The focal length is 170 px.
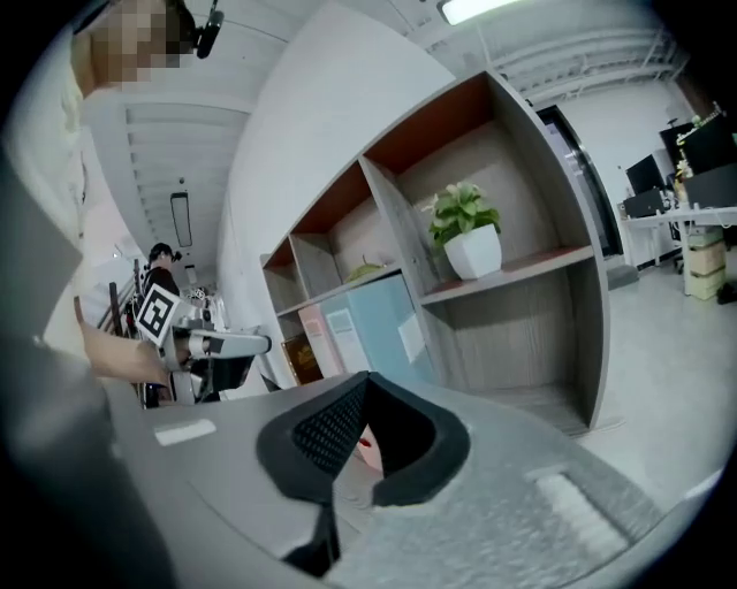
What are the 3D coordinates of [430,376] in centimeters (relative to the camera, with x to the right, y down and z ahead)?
(10.0, 14.6, 25.7)

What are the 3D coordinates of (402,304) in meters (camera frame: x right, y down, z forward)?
(0.049, 0.024, 0.249)

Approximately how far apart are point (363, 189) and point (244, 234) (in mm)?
1327

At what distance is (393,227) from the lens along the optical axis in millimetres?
269

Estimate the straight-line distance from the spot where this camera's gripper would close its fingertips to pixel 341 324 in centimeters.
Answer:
9.4

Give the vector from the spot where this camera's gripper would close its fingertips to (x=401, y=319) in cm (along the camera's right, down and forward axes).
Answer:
(5.3, -0.9, 13.1)

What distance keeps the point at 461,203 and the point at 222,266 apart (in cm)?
335.1

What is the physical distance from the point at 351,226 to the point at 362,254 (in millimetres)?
92

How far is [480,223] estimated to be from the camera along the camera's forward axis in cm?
22.6

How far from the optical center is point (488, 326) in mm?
316

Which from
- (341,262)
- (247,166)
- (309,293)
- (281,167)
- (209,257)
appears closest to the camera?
(309,293)

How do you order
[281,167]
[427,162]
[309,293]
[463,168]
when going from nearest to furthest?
[463,168], [427,162], [309,293], [281,167]

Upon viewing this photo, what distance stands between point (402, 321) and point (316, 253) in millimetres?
382

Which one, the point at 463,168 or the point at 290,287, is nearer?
the point at 463,168

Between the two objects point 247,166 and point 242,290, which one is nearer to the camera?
point 247,166

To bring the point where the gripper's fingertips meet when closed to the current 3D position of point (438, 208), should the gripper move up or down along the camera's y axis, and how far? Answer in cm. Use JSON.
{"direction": "up", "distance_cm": 16.9}

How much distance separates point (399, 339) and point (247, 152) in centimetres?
169.5

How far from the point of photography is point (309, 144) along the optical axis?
539mm

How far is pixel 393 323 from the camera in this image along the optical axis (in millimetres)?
221

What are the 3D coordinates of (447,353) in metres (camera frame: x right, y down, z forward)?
(0.151, 0.127, 0.305)

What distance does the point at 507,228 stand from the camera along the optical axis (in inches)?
10.39

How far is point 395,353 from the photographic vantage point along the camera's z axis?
0.686ft

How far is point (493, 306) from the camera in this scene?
30.5cm

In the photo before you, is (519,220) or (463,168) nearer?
(519,220)

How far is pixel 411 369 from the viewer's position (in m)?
0.225

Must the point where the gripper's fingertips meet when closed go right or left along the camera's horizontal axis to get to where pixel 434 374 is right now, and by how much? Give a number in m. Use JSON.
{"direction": "right", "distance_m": 0.118}

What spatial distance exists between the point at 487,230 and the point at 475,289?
0.093 m
